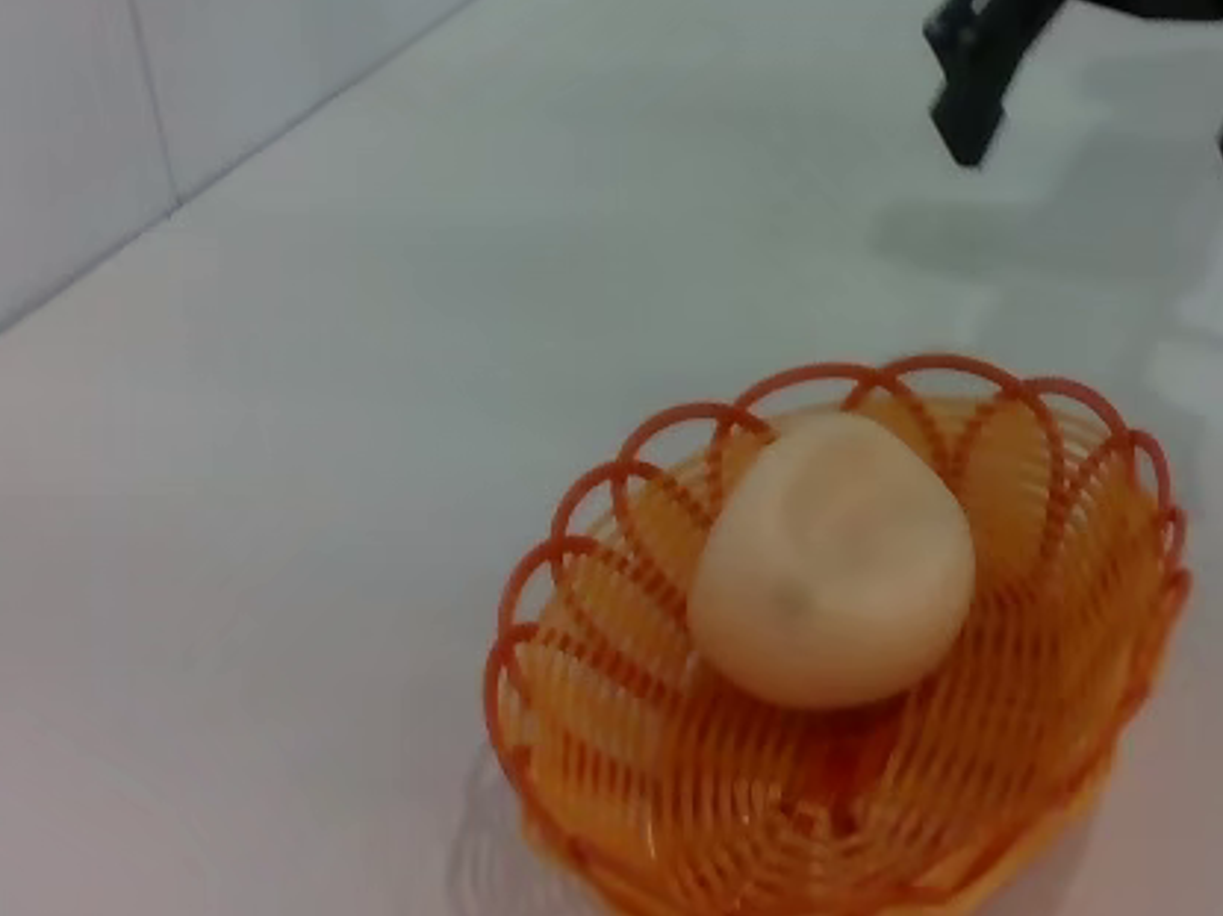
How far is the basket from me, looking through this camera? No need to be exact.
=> 364 mm
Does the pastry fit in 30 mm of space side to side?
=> no
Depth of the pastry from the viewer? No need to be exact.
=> 372 mm
